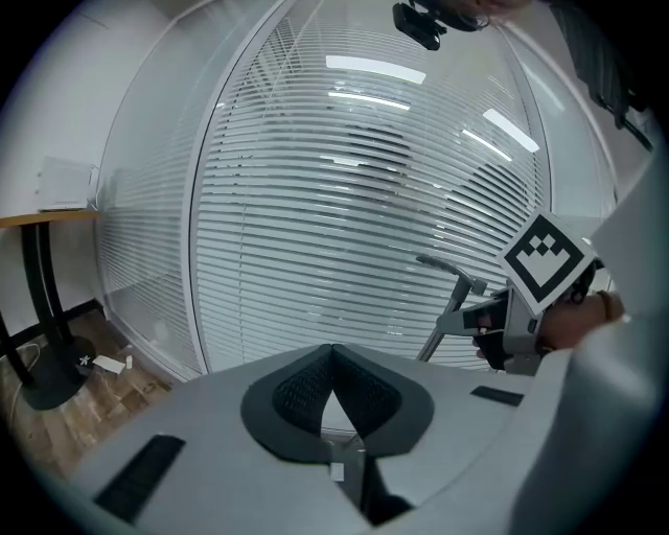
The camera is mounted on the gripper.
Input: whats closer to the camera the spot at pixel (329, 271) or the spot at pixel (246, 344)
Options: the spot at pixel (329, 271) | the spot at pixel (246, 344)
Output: the spot at pixel (329, 271)
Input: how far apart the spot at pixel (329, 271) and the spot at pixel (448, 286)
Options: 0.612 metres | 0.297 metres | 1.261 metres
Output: 0.297 metres
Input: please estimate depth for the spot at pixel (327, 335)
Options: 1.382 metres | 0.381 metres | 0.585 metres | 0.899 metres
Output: 0.381 metres
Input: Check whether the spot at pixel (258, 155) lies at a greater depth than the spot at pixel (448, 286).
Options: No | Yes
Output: No
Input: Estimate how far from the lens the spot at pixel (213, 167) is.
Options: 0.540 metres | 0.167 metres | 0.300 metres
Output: 0.300 metres
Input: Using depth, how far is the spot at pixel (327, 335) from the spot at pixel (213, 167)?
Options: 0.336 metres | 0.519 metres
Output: 0.519 metres
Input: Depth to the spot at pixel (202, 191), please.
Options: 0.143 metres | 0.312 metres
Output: 0.312 metres
